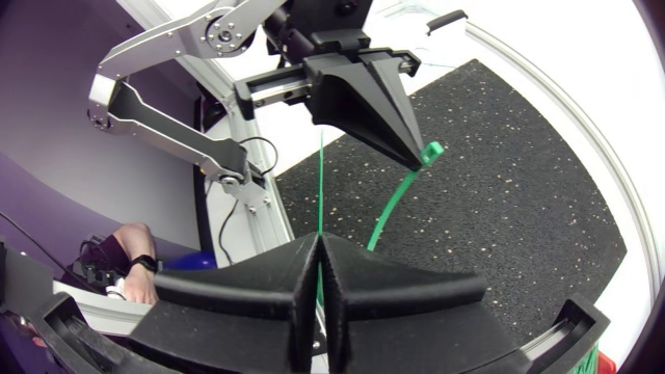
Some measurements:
further back: the spot at (469, 265) or the spot at (247, 123) ... The spot at (247, 123)
depth to the spot at (173, 237) ... 138.2 centimeters
distance camera to the spot at (192, 30) ... 17.8 centimeters
measured depth of the spot at (362, 115) ... 15.9 centimeters
the spot at (398, 84) vs the spot at (141, 119) farther ... The spot at (141, 119)
